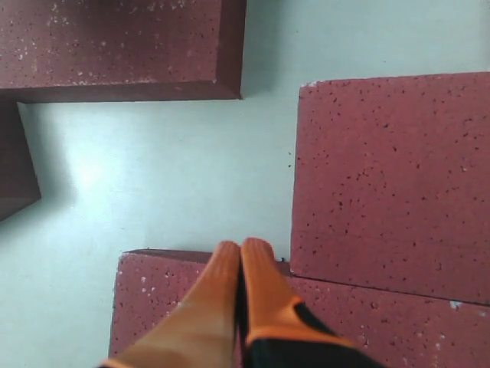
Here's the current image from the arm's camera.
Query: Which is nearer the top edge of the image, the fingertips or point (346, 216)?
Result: point (346, 216)
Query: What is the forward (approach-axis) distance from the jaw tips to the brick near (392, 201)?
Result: about 8.6 centimeters
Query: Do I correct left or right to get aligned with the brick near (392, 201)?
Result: right
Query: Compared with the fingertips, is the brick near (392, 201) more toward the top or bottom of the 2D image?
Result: top
